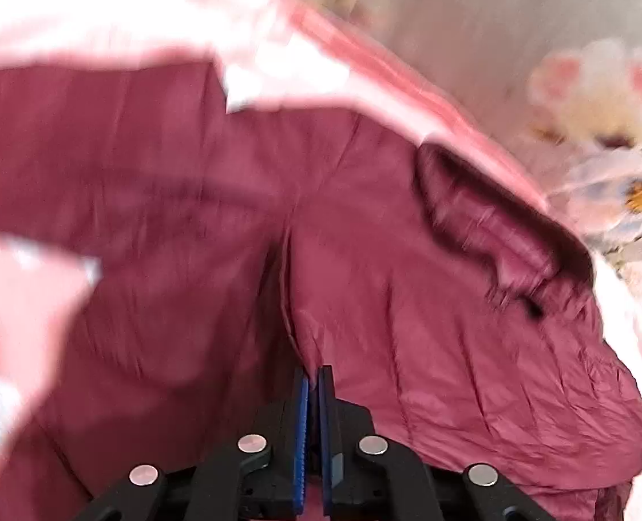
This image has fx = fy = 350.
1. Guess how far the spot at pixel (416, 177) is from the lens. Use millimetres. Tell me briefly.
The spot at pixel (416, 177) sits about 298 millimeters away.
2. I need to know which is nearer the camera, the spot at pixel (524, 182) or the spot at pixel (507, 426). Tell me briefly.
The spot at pixel (507, 426) is closer to the camera.
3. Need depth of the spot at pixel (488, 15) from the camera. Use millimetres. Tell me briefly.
Depth: 281 millimeters.
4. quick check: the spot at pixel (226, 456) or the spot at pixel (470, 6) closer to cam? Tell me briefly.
That would be the spot at pixel (226, 456).
